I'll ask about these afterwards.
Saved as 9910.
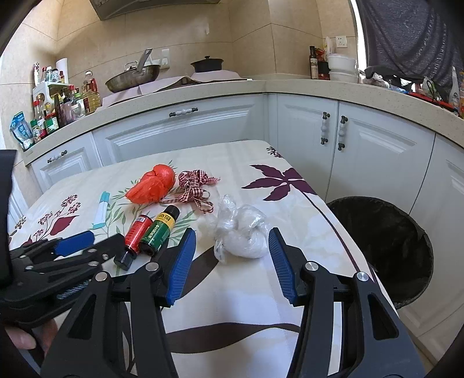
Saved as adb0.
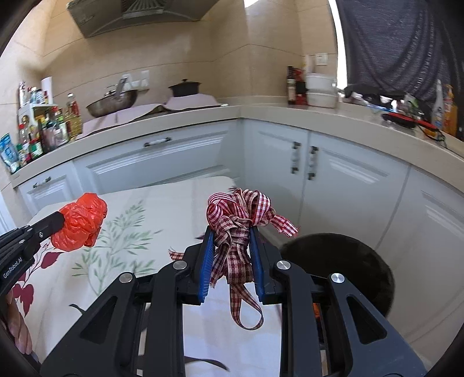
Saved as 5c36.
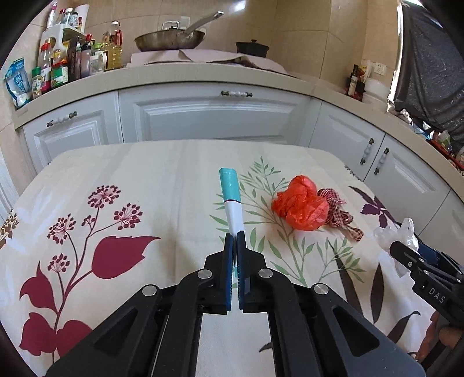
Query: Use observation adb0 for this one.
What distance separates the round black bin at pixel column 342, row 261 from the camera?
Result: The camera is separated from the round black bin at pixel column 342, row 261 by 34.6 centimeters.
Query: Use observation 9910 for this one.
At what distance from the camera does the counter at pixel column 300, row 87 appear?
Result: The camera is separated from the counter at pixel column 300, row 87 by 56.6 centimeters.
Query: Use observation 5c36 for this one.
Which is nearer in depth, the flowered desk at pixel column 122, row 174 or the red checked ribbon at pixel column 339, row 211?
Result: Out of the flowered desk at pixel column 122, row 174 and the red checked ribbon at pixel column 339, row 211, closest to the camera is the red checked ribbon.
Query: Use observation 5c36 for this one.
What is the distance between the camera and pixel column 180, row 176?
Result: The range from the camera to pixel column 180, row 176 is 26.4 centimeters.
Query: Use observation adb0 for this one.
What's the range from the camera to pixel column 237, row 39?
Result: In camera coordinates, pixel column 237, row 39 has a depth of 78.9 centimeters.
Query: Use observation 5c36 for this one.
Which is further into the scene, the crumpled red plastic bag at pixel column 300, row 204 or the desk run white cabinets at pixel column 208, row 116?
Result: In terms of distance to the camera, between the crumpled red plastic bag at pixel column 300, row 204 and the desk run white cabinets at pixel column 208, row 116 the larger belongs to the desk run white cabinets.
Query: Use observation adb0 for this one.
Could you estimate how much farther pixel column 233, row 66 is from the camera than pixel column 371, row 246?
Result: With pixel column 371, row 246 set to zero depth, pixel column 233, row 66 sits at 51.7 centimeters.
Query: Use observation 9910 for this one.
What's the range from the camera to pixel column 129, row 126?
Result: The range from the camera to pixel column 129, row 126 is 58.8 centimeters.
